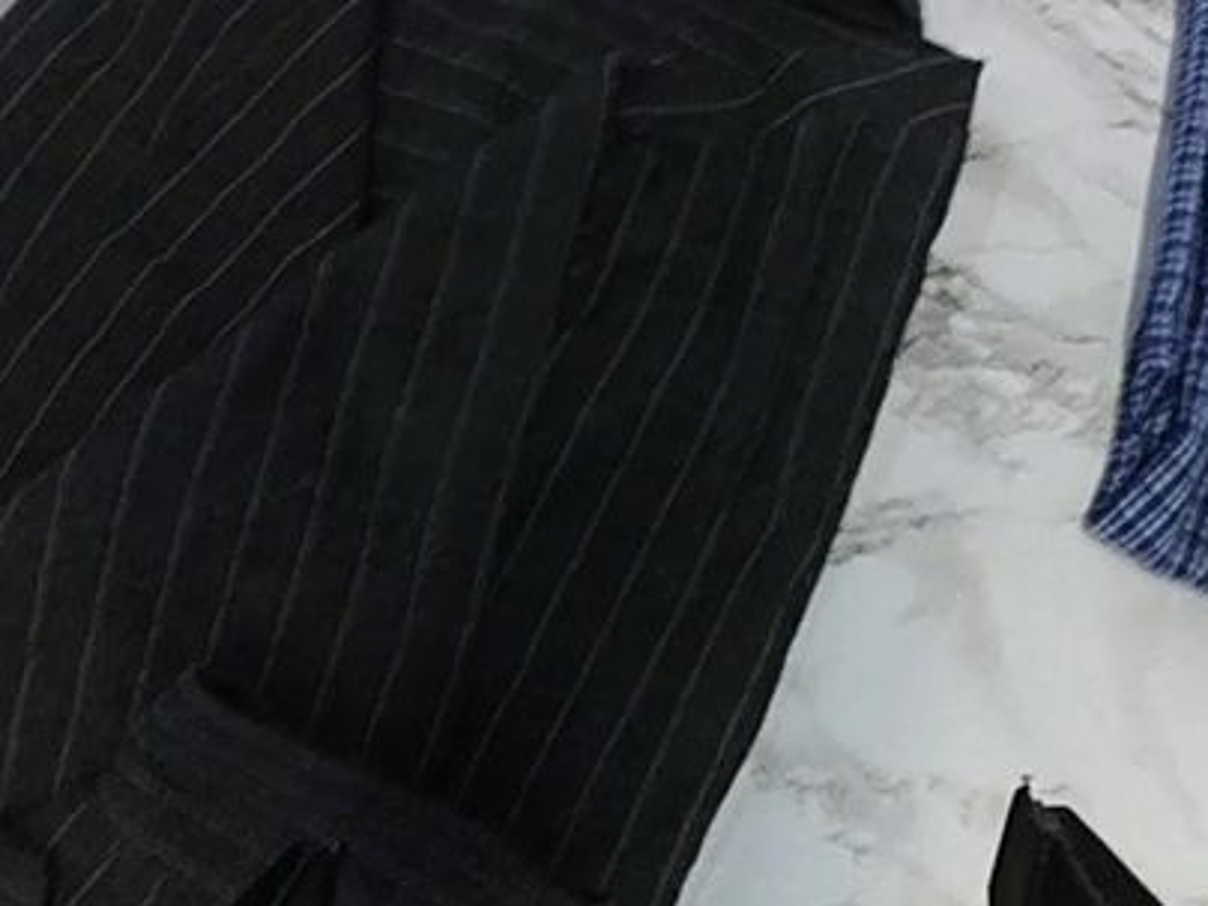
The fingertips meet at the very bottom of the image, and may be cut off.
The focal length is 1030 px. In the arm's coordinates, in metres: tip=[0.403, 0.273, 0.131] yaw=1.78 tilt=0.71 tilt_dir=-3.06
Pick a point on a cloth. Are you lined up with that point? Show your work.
Cloth: at (288, 548)
Where the gripper would land if lowered vertically: (594, 766)
Offset right in the image: about -0.060 m
Offset up in the image: about 0.042 m
Image right, in the arm's axes = (cos(yaw), sin(yaw)) = (cos(1.78), sin(1.78)) = (-0.208, 0.978)
Image up, in the arm's axes = (-sin(yaw), cos(yaw)) = (-0.978, -0.208)
Move = offset right * image right + offset up * image up = -0.060 * (-0.208, 0.978) + 0.042 * (-0.978, -0.208) = (-0.029, -0.067) m
Goal = tip + move = (0.403, 0.273) + (-0.029, -0.067) = (0.374, 0.206) m
Distance to move = sqrt((-0.029)^2 + (-0.067)^2) = 0.073 m
Lined up (within 0.02 m)? 0.073 >= 0.02, so no
